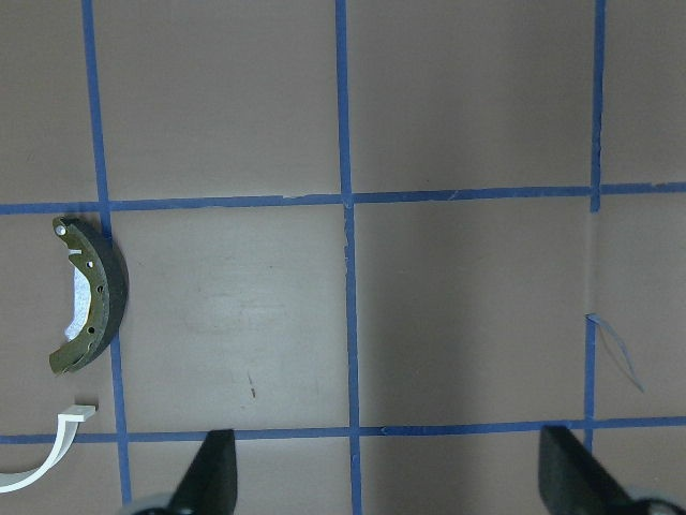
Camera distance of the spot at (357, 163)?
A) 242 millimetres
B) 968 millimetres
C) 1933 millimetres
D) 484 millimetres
D) 484 millimetres
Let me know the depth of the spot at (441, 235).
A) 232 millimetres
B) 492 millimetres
B) 492 millimetres
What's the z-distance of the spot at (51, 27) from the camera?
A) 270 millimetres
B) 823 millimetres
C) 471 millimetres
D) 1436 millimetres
C) 471 millimetres
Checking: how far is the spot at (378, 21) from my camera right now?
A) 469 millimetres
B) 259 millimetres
A) 469 millimetres
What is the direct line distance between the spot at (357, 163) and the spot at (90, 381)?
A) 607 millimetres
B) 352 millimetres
B) 352 millimetres
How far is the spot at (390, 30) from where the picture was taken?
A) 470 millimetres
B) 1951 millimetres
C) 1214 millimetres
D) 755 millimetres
A) 470 millimetres
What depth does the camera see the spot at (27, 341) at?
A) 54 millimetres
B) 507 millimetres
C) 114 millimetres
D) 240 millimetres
B) 507 millimetres
